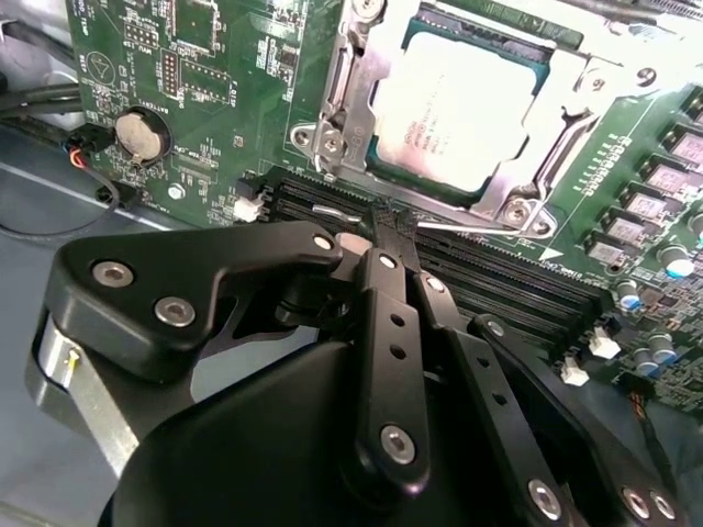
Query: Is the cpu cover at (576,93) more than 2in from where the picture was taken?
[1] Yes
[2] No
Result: [1]
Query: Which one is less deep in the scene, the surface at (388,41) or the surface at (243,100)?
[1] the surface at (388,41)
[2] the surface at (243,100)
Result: [1]
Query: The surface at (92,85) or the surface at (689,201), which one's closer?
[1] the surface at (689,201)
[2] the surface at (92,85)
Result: [1]
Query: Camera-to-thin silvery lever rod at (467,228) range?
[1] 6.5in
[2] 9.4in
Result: [1]
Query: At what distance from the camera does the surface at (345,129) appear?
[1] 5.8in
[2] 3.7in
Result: [1]
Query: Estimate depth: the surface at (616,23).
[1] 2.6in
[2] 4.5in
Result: [2]
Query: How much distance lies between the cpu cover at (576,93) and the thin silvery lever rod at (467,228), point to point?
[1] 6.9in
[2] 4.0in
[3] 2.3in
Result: [3]
